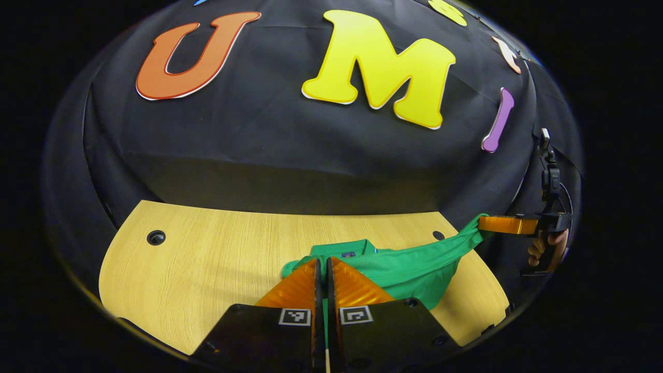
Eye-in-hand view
**Question:** Identify the one closer to the camera: the spot at pixel <229, 229> or the wooden table located at <217, 248>.
**Answer:** wooden table located at <217, 248>

**Question:** Need depth of the spot at pixel <216, 105> from the camera. [m]
**Answer:** 0.201

**Question:** what is distance of the spot at pixel <413, 168> to the camera
[m]
**Answer:** 0.368

